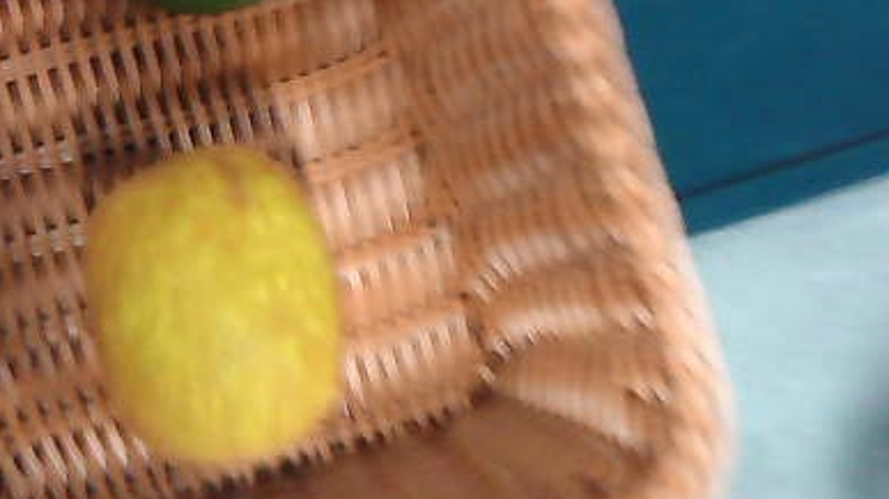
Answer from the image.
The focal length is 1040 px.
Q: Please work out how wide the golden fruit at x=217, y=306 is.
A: 5.4 cm
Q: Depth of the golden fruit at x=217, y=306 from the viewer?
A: 22.3 cm
